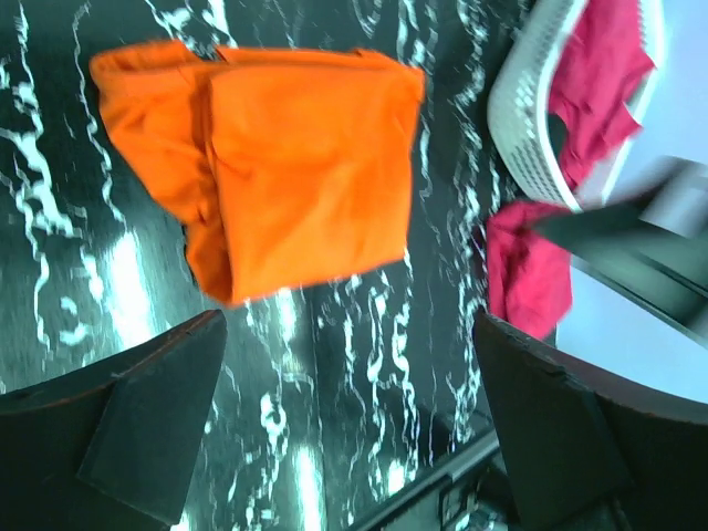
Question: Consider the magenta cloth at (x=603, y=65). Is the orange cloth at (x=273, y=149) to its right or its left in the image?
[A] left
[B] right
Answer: [A]

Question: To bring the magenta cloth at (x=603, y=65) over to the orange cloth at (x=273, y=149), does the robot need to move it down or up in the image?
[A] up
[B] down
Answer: [B]

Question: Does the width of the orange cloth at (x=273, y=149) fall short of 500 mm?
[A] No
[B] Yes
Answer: [B]

